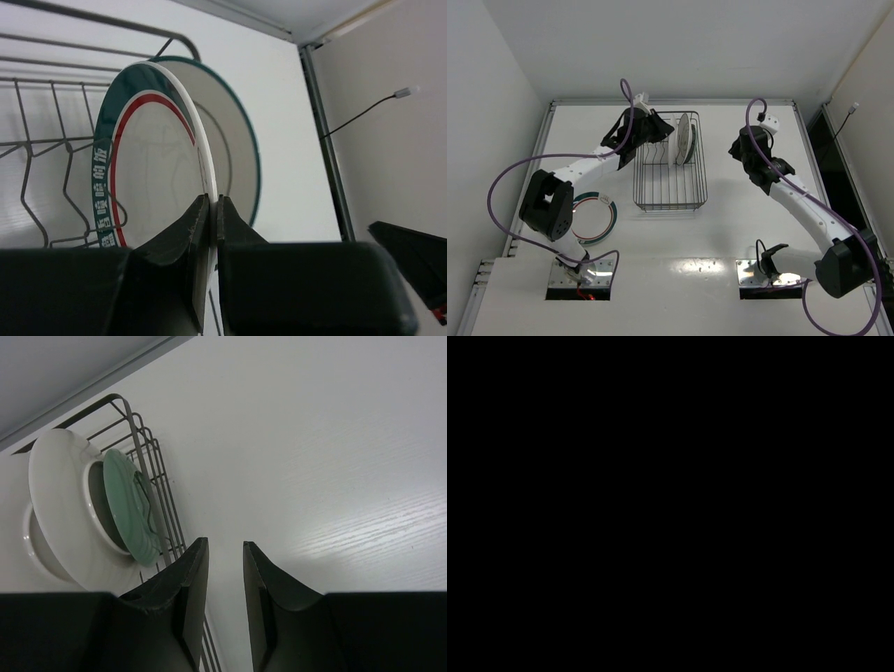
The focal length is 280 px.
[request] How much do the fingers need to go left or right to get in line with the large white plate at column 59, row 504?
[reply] left 5.8 in
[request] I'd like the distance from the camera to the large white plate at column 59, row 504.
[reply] about 9.6 in
